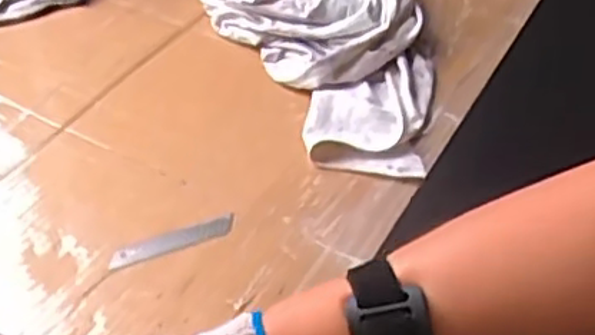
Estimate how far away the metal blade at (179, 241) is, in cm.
62.5
